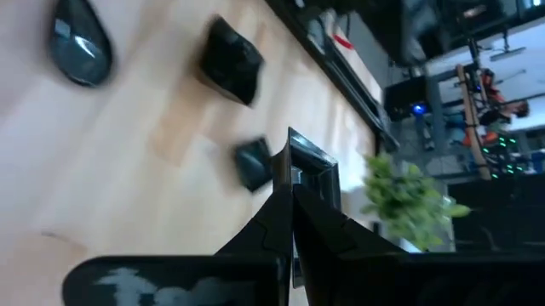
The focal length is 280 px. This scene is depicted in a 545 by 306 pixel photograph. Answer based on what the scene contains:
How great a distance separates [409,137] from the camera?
324.6 centimetres

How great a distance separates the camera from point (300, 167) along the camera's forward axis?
0.135 meters

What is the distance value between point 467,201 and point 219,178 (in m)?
4.350

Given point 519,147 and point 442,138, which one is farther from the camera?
point 519,147

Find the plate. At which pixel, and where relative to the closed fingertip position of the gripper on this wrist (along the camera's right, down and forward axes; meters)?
(312, 173), offset (0.011, -0.008, 0.030)

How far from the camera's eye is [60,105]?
0.214m

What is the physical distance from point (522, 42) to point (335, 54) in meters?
3.937

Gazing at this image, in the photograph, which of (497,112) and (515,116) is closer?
(497,112)

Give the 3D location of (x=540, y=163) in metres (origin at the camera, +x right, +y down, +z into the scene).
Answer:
(3.048, 0.130, 3.109)

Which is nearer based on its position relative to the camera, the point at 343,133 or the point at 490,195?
the point at 343,133

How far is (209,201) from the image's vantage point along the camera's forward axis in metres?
0.299

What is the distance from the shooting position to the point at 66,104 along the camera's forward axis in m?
0.217

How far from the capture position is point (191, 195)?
0.284 metres

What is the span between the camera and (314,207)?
0.082 meters

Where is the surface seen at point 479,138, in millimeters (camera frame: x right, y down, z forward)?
(2074, -131, 2726)

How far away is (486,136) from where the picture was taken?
2744 millimetres

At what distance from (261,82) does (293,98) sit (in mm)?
73

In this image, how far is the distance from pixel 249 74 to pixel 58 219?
23.9 cm
